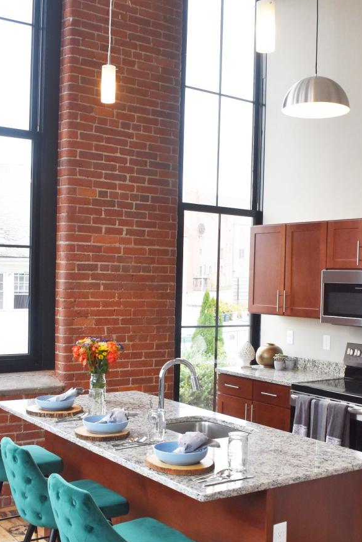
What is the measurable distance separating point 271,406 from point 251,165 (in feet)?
7.63

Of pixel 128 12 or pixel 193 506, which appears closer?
pixel 193 506

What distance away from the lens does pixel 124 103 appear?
17.4 feet

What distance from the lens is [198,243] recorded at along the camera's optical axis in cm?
586

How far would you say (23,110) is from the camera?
5143 millimetres

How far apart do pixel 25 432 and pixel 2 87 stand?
249 centimetres

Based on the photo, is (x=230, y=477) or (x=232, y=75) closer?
(x=230, y=477)

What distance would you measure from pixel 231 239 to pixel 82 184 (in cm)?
155

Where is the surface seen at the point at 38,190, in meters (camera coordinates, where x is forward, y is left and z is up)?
(5.15, 1.06, 0.59)

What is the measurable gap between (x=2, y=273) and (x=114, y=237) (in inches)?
34.2

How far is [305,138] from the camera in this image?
5.80 meters

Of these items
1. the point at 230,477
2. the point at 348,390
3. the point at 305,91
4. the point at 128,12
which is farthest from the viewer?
the point at 128,12

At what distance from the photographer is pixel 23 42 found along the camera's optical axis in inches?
203

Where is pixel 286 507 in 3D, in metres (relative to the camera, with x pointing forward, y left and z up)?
(2.52, -0.40, -0.89)

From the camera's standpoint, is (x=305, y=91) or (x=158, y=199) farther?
(x=158, y=199)

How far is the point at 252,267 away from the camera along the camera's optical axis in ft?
18.9

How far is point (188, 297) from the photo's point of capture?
19.0 ft

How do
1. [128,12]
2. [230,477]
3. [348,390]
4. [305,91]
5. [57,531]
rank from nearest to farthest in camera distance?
[230,477] → [57,531] → [305,91] → [348,390] → [128,12]

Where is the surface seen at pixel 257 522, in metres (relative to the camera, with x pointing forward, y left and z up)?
(2.49, -0.29, -0.94)

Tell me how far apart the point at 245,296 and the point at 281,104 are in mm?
1720

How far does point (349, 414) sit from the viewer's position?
4331 mm

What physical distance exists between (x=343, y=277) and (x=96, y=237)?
6.04 feet

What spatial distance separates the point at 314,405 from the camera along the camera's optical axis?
4568mm
